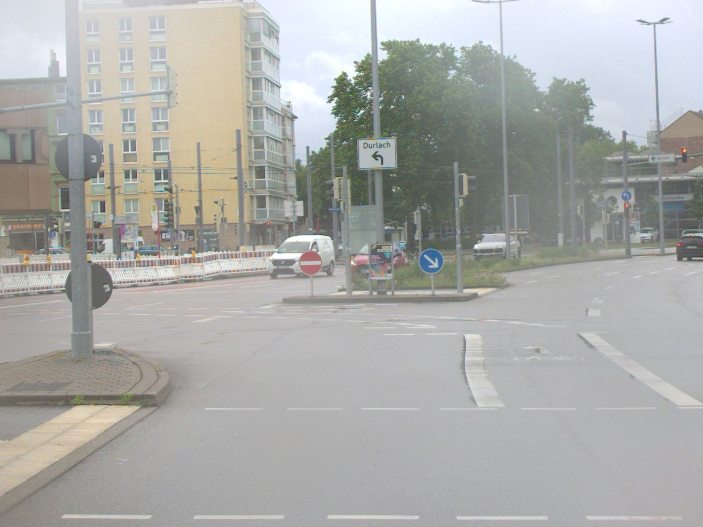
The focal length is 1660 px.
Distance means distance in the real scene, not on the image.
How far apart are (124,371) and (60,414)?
3.48 m

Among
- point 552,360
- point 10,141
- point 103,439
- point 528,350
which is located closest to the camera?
point 103,439

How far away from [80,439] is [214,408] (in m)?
2.74

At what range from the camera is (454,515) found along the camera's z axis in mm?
9271

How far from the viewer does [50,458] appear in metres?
11.6

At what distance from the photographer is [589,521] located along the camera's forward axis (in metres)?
9.13

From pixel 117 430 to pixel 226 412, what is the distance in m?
1.62

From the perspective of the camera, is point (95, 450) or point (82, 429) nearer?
point (95, 450)

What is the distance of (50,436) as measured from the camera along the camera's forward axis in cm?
1284

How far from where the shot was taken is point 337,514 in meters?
9.37

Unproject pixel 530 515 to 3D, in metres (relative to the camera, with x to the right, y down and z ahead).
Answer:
(1.00, 1.40, 9.28)

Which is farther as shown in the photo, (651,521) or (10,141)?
(10,141)

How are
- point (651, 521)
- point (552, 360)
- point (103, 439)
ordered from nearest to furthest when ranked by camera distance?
1. point (651, 521)
2. point (103, 439)
3. point (552, 360)

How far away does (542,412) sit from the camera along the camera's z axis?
14.8m

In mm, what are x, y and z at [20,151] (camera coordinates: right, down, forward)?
(-12864, -4311, 64333)

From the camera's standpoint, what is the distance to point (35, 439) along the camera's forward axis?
41.4 ft

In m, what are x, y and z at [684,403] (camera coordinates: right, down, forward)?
(3.07, 1.28, 15.26)

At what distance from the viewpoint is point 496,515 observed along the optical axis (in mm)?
9248

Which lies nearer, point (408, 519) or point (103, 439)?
point (408, 519)

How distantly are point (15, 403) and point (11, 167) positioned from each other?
49.8 meters

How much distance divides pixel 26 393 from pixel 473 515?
7.08 m

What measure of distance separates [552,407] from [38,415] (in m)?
4.63

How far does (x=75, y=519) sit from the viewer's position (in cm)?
911
